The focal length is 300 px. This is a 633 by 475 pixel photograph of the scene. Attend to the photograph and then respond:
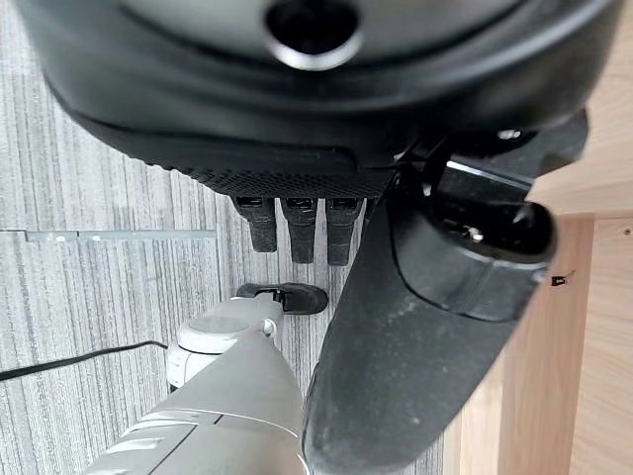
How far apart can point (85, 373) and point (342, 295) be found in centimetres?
72.9

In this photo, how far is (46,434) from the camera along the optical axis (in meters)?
0.579

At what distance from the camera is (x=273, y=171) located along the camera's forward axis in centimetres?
6.7

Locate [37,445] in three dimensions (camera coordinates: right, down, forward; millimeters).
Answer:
(-583, 387, 577)

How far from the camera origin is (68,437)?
585 mm

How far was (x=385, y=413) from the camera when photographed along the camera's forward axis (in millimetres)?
69

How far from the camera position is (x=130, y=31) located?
3.9 cm

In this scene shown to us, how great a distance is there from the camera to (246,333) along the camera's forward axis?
31.6cm

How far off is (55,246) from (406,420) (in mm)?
714

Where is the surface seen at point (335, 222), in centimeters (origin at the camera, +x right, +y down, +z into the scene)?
(0.2, -1.3, 14.3)

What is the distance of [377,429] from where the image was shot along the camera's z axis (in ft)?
0.231

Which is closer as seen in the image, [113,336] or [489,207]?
[489,207]

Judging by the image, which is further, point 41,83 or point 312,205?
point 41,83

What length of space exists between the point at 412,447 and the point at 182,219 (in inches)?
23.63

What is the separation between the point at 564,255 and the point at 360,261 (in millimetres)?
645

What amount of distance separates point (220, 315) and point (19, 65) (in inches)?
22.95

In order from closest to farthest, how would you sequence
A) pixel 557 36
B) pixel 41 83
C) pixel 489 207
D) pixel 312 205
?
pixel 557 36
pixel 489 207
pixel 312 205
pixel 41 83

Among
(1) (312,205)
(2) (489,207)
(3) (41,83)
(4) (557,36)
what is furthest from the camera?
(3) (41,83)

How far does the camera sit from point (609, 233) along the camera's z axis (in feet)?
1.862

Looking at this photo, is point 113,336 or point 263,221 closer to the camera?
point 263,221

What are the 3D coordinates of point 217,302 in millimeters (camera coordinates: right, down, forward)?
(-231, 106, 603)

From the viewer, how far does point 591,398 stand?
619 millimetres

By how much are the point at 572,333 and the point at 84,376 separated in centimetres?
94.7
